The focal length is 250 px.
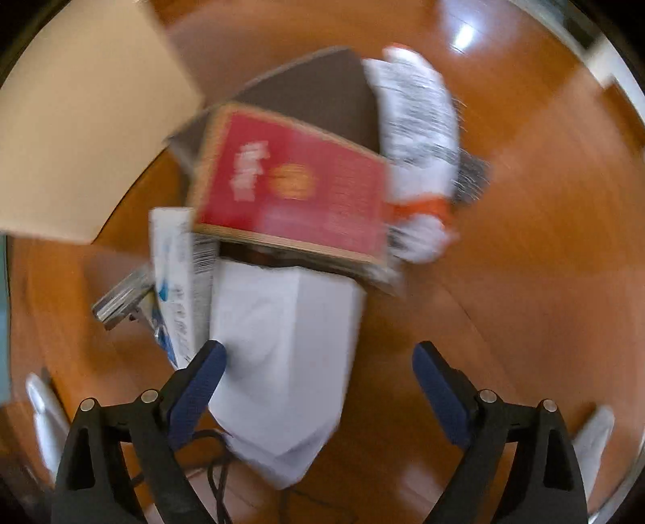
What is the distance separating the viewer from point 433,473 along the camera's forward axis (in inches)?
5.85

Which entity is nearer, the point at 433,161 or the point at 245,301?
the point at 245,301

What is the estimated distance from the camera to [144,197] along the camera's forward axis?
0.593ft

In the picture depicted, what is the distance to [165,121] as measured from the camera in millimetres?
158

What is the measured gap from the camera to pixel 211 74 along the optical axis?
0.615ft

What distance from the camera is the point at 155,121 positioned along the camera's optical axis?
15.0cm

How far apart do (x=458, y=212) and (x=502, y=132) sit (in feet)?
0.385

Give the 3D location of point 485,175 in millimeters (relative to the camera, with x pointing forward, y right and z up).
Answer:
(164, 140, 84)

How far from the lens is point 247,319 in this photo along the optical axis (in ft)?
0.361

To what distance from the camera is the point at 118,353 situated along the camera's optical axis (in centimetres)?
17.3

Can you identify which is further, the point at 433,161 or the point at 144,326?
the point at 144,326

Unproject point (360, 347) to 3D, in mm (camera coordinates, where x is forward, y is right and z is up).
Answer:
(160, 27, -48)

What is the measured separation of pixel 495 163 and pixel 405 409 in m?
0.217

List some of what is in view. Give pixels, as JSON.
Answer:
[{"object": "red box", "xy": [294, 190]}, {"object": "bin", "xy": [81, 121]}]

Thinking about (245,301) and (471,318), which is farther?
(471,318)

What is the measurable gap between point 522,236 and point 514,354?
0.327ft

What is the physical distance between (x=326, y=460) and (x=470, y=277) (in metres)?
0.176

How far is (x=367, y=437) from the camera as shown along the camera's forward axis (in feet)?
0.508
